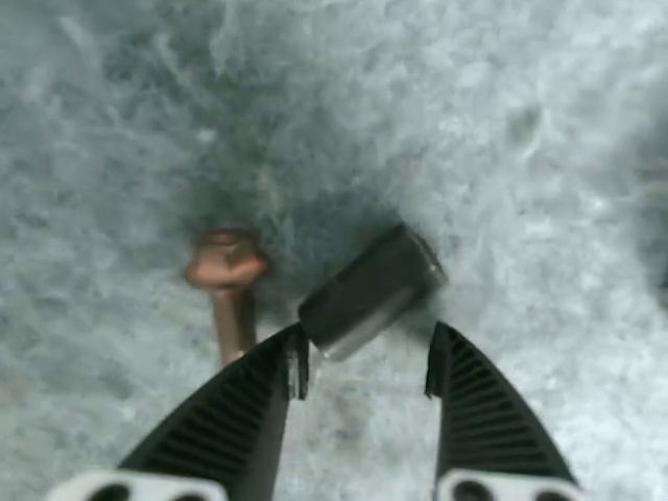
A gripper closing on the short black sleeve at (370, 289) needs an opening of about 0.7 in.
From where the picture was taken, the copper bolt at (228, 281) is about 4.7 in away.
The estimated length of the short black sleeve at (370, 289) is 1.4 in.
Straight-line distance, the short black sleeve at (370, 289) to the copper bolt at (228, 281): 1.5 in.
